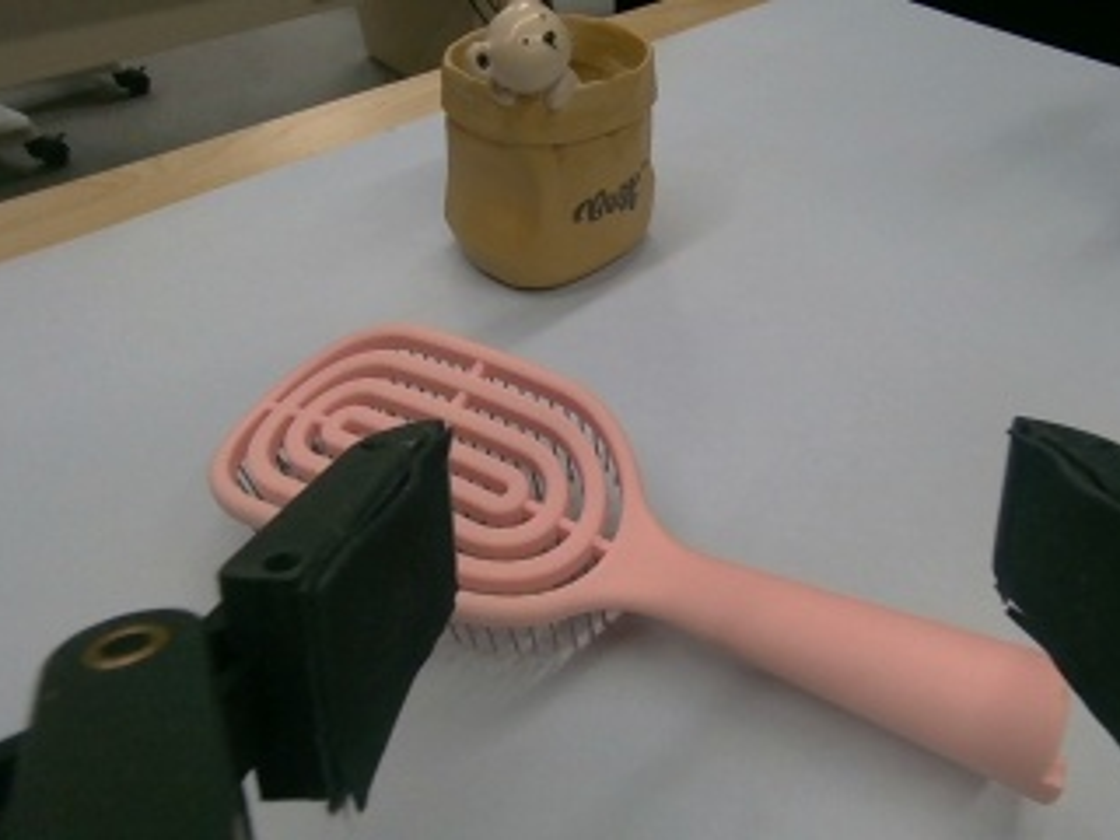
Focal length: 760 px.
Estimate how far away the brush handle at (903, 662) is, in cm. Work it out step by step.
Real size ≈ 10.1 cm
Endpoints: (632, 535), (1063, 738)
Size in pixels = √((1063 − 632)² + (738 − 535)²) = 476 px
Depth = focal length × real size ÷ size in pixels = 760 × 10.1 ÷ 476 = 16.1 cm
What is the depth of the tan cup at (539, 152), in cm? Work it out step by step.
Real size ≈ 7.4 cm
Endpoints: (449, 152), (649, 152)
Size in pixels = 649 − 449 = 200 px
Depth = focal length × real size ÷ size in pixels = 760 × 7.4 ÷ 200 = 28.1 cm
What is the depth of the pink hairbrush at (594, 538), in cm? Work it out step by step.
Real size ≈ 21.2 cm
Endpoints: (275, 389), (1058, 756)
Size in pixels = √((1058 − 275)² + (756 − 389)²) = 865 px
Depth = focal length × real size ÷ size in pixels = 760 × 21.2 ÷ 865 = 18.6 cm
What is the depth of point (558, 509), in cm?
18.8
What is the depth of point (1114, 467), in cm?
8.0
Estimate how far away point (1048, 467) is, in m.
0.09
